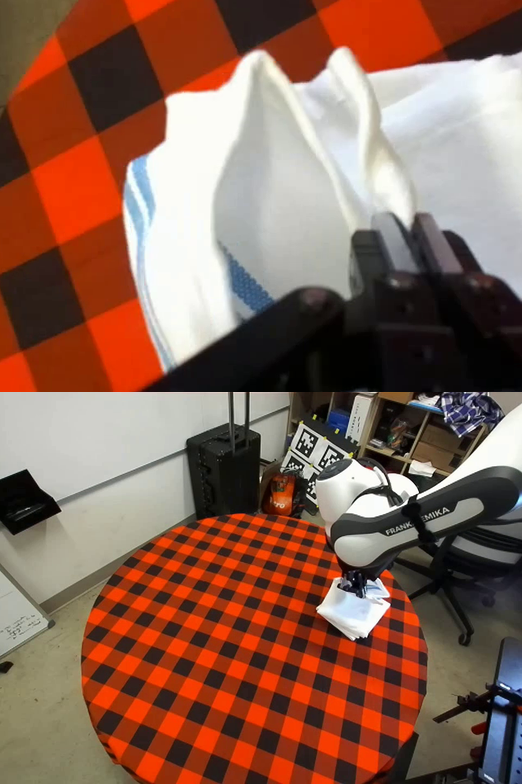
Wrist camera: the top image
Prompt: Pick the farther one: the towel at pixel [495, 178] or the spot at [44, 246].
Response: The spot at [44, 246]

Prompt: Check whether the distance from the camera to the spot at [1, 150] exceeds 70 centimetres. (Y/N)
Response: N

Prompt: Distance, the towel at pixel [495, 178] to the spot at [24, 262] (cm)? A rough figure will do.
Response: About 23 centimetres

